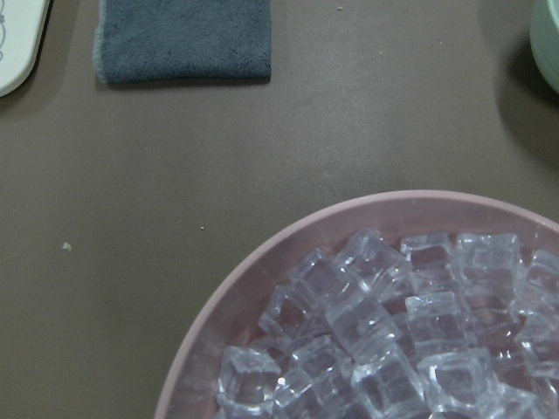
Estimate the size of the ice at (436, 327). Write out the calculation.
Actual size ≈ 2.5 cm
Opposite edges: (430, 294), (441, 352)
Size in pixels = √((441 - 430)² + (352 - 294)²) = 59 px
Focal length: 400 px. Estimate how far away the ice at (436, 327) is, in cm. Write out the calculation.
Depth = focal length · actual size / size in pixels = 400 · 2.5 / 59 = 16.9 cm
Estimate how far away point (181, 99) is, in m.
0.29
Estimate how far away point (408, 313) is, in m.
0.18
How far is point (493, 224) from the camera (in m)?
0.17
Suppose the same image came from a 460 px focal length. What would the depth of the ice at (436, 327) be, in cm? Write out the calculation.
Depth = focal length · actual size / size in pixels = 460 · 2.5 / 59 = 19.5 cm
